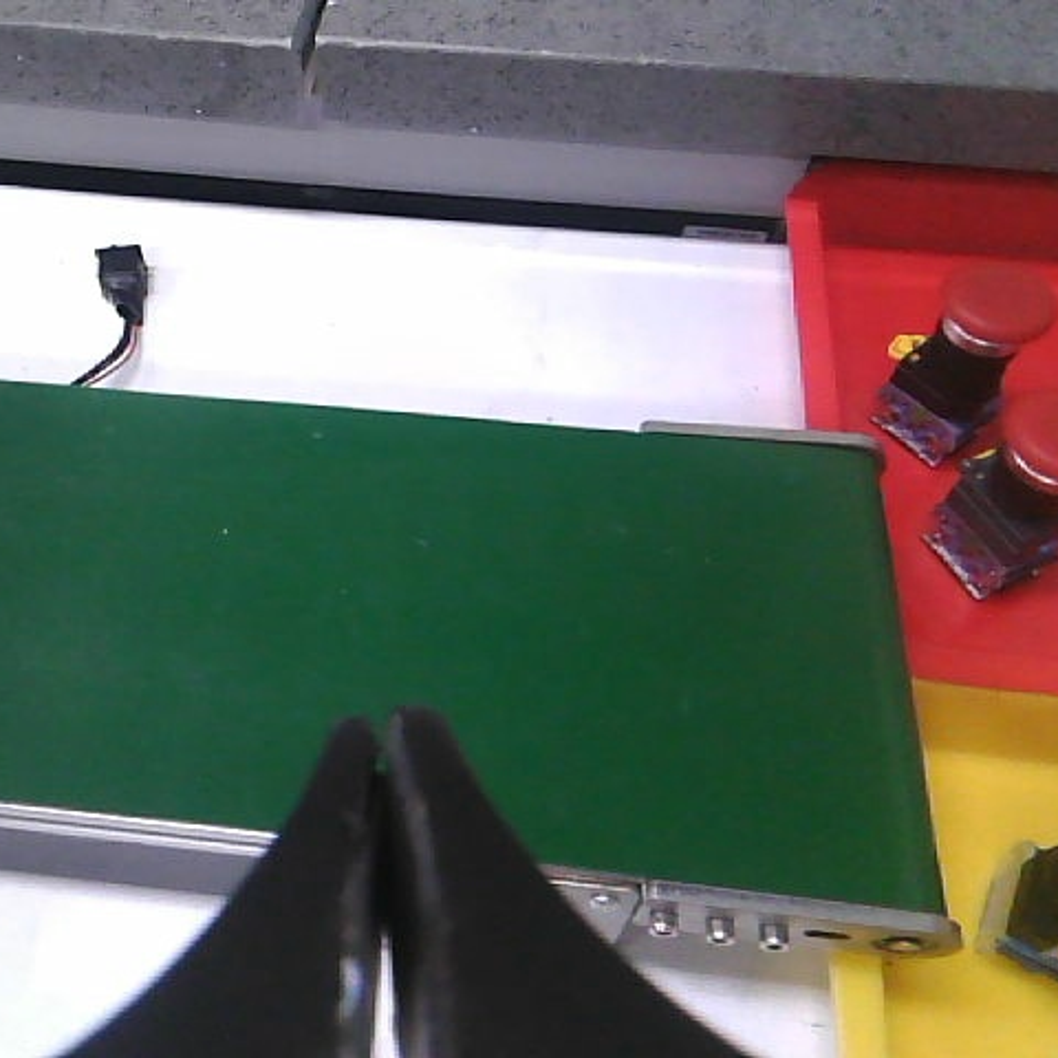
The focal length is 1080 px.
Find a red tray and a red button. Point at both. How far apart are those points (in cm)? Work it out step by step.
Red tray: pixel (880, 232), depth ≈ 50.0 cm
Red button: pixel (997, 303), depth ≈ 38.5 cm
Gap across the image ≈ 5.4 cm
Depth gap = 50.0 − 38.5 = 11.5 cm
Distance = √(gap across the image² + depth gap²) = √(5.4² + 11.5²) = 12.7 cm
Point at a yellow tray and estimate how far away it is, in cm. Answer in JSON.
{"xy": [1008, 750], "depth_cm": 36.7}
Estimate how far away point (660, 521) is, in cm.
34.7
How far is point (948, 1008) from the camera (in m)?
0.33
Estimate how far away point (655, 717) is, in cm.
31.1
